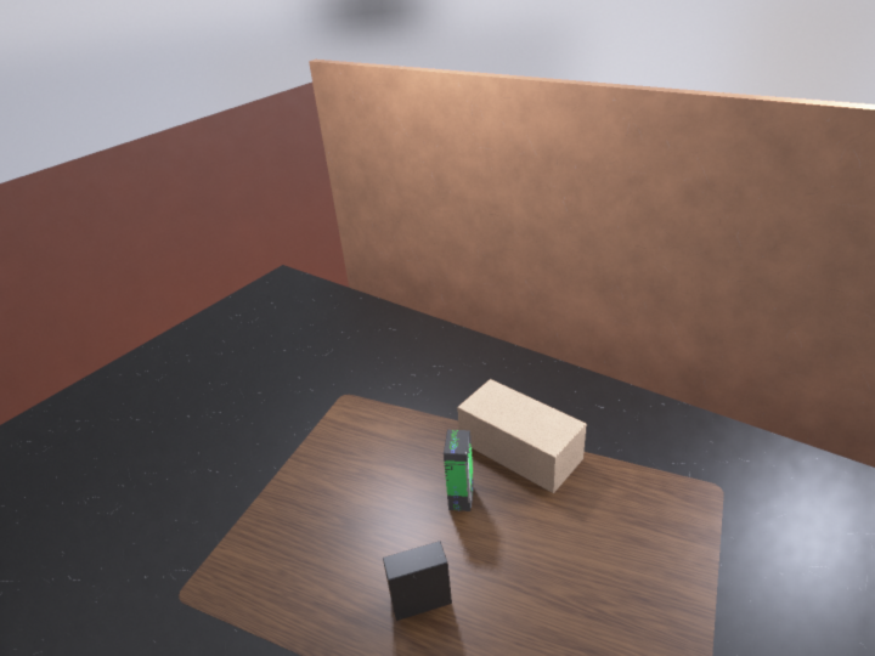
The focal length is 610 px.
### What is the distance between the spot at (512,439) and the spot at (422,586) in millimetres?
~222 mm

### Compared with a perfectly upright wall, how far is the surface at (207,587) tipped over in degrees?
~90°

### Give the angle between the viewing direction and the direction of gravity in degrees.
~56°

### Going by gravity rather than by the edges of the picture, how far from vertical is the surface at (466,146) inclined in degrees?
~0°

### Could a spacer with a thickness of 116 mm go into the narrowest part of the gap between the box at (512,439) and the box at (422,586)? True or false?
true

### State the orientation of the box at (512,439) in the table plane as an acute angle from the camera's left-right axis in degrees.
~41°

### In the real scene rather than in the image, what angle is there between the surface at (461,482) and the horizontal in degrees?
~90°

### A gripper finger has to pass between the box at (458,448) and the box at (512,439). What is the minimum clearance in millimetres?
~52 mm

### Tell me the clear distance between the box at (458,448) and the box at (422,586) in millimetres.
~98 mm

